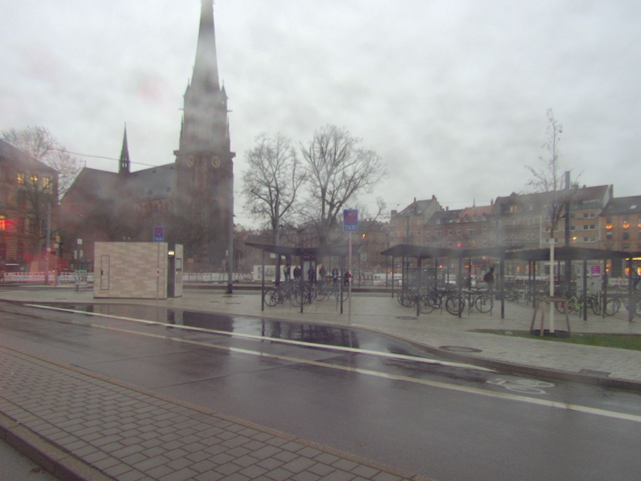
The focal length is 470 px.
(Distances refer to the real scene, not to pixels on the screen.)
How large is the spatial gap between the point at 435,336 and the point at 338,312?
299 inches

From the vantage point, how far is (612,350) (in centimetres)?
964

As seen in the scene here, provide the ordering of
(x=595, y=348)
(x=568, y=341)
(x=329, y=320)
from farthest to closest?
(x=329, y=320) > (x=568, y=341) > (x=595, y=348)

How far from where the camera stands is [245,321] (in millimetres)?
14183

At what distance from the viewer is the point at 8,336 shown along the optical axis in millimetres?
9746

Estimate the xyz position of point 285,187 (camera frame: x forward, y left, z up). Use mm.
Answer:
(68649, 5159, 7491)

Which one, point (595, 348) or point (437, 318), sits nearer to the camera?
point (595, 348)

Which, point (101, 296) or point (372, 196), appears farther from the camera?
point (101, 296)

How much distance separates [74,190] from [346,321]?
62677mm

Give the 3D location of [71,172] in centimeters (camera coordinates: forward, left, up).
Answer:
(6477, 3526, 932)

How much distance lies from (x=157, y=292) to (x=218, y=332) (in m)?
12.2

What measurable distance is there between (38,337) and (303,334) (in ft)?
30.8

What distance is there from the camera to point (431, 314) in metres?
18.2

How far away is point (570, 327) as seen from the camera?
1538 cm

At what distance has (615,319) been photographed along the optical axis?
58.1ft

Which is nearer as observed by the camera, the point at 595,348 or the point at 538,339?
the point at 595,348

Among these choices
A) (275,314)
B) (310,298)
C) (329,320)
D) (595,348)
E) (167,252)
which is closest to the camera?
(595,348)

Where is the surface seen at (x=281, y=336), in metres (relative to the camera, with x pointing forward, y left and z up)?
(21.84, 1.83, -4.36)

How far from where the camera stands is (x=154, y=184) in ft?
63.1

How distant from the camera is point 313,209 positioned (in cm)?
6014

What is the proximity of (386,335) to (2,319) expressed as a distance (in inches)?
453

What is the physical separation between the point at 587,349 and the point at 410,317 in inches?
337

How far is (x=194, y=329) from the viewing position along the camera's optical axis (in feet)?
40.2
